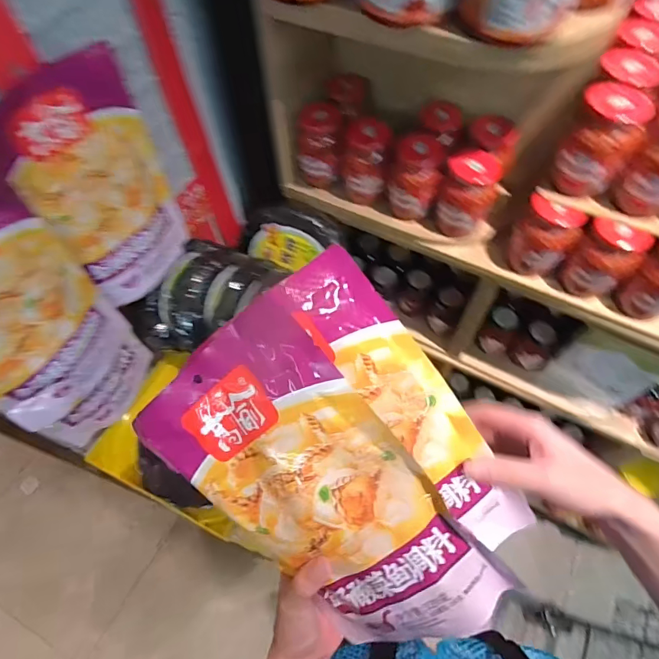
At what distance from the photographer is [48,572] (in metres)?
1.434

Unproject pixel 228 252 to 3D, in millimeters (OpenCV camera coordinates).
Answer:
(-169, -129, 727)

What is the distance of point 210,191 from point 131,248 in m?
0.268

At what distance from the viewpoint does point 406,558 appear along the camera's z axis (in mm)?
327

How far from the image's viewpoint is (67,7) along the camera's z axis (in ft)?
1.528

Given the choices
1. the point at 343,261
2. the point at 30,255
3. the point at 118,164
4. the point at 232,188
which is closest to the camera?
the point at 343,261

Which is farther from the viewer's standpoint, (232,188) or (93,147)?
(232,188)

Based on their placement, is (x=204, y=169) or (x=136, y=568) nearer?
(x=204, y=169)

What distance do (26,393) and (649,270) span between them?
808mm

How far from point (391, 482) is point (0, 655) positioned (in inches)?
66.86

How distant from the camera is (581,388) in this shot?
86.7cm

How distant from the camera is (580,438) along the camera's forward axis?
105.0 centimetres

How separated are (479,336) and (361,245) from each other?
0.319 metres

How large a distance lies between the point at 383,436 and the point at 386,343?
7.6 cm

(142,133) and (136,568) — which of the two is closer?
(142,133)

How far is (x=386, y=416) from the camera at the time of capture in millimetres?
353

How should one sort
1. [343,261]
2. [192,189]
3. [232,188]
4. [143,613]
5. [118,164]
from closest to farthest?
[343,261] < [118,164] < [192,189] < [232,188] < [143,613]

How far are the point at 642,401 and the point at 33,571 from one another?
181.0 cm

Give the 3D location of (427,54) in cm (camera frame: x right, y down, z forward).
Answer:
(10.9, -30.8, 48.5)

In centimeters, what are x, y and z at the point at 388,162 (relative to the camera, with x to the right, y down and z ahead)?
(9.0, -25.6, 66.4)

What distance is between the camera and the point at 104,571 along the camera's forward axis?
56.49 inches

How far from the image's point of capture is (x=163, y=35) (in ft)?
1.829

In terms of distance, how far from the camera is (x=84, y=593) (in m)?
1.410
